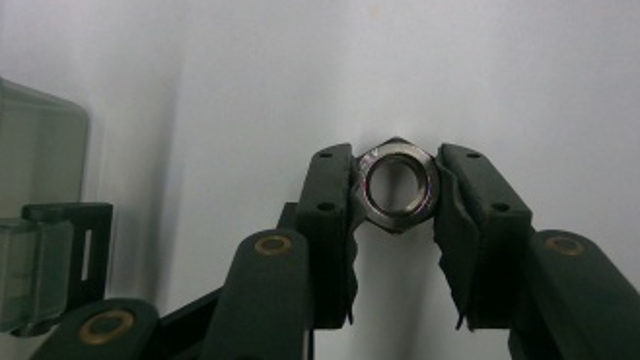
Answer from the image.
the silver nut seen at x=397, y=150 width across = 1.8 centimetres.
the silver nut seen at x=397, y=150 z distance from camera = 9.5 centimetres.
